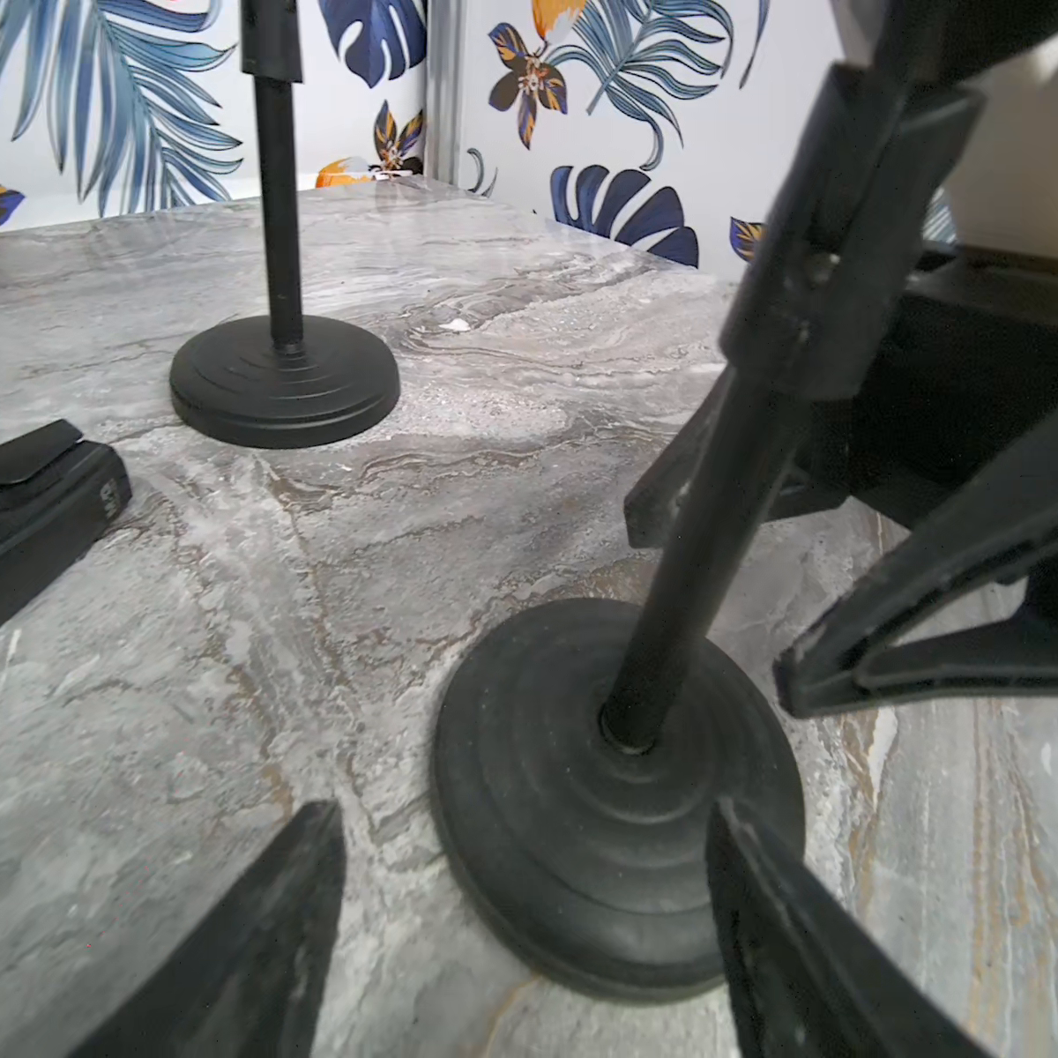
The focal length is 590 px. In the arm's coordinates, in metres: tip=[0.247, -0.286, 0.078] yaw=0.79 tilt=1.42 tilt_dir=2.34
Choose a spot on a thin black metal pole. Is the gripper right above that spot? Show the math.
Thin black metal pole: at (274, 112)
Where the gripper would land: (487, 994)
Error right in the image ≈ -0.118 m
Error up in the image ≈ 0.247 m
Image right, in the arm's axes = (cos(yaw), sin(yaw)) = (cos(0.79), sin(0.79)) = (0.704, 0.710)
Image up, in the arm's axes = (-sin(yaw), cos(yaw)) = (-0.710, 0.704)
Move = error right · image right + error up · image up = -0.118 · (0.704, 0.710) + 0.247 · (-0.710, 0.704) = (-0.258, 0.090) m
New position = tip + move = (0.247, -0.286) + (-0.258, 0.090) = (-0.011, -0.196) m
Length of the move = √((-0.258)² + 0.090²) = 0.273 m
Lined up (within 0.02 m)? 0.273 ≥ 0.02, so no
